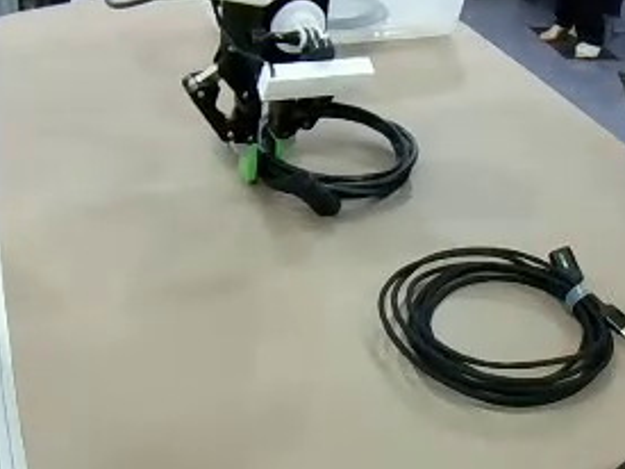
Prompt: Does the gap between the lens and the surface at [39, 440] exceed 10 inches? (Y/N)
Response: Y

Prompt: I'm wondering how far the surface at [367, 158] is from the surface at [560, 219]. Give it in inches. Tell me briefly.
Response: About 7.2 inches.

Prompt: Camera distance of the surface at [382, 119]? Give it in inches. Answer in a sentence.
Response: The depth is 29.4 inches.

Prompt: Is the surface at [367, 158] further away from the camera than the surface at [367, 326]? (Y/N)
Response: Y

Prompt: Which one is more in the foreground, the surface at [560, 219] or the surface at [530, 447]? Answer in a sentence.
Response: The surface at [530, 447] is closer to the camera.

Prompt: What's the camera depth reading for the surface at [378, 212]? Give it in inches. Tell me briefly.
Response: 26.5 inches or so.

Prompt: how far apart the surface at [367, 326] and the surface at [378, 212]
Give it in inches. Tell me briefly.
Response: 5.6 inches or so.

